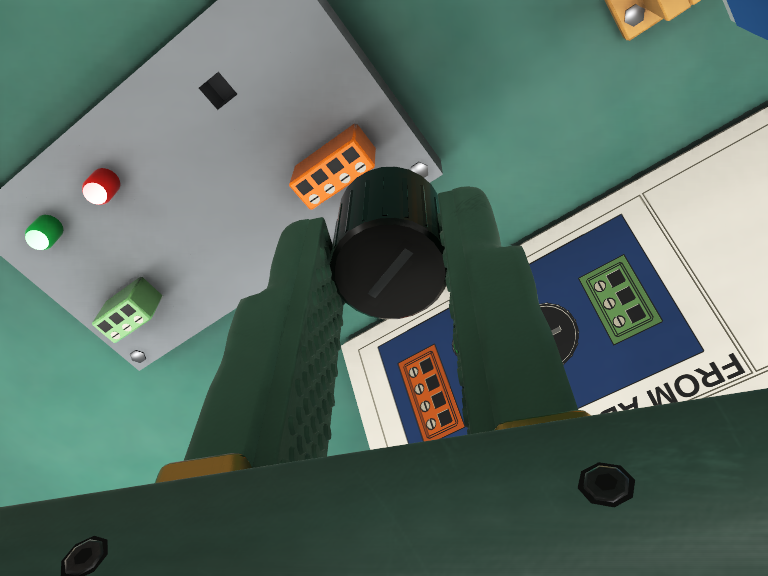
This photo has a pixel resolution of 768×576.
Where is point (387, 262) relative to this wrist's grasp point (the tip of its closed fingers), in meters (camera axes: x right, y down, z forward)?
(-0.001, 0.005, -0.013)

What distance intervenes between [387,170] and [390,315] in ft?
0.116

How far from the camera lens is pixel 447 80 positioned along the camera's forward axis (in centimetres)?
26.6

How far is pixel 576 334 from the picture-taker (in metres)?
0.275

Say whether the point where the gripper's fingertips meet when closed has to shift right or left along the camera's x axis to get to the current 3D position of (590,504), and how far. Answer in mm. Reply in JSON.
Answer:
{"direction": "right", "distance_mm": 17}

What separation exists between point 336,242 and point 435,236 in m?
0.021

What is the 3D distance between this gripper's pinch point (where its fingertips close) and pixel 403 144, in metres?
0.122

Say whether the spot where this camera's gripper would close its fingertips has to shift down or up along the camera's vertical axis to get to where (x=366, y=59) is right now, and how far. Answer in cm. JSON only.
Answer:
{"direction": "up", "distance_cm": 7.9}

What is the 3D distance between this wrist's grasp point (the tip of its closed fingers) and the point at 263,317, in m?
0.045

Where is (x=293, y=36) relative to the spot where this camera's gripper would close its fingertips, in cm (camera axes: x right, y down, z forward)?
(-3.5, -8.2, 9.0)

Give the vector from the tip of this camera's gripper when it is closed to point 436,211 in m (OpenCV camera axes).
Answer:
(0.011, -0.007, -0.004)

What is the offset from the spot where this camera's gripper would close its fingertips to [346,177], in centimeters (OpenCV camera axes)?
(-1.6, -3.2, 10.0)

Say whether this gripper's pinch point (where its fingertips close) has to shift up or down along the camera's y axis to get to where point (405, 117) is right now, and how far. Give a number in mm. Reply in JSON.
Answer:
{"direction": "up", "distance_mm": 58}

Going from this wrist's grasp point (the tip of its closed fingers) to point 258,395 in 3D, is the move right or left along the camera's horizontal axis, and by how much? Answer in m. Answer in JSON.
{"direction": "left", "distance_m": 0.020}

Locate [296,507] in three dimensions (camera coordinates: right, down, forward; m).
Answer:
(-0.009, 0.021, 0.063)

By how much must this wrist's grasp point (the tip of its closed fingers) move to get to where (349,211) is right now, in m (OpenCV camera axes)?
(-0.009, -0.006, -0.007)

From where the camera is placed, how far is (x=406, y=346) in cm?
31.5

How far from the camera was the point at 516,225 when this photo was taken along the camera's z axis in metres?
0.303

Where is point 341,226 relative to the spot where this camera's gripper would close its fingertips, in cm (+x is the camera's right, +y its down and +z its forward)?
(-1.1, -0.3, -0.9)

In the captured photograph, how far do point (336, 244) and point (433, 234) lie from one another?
0.021 metres
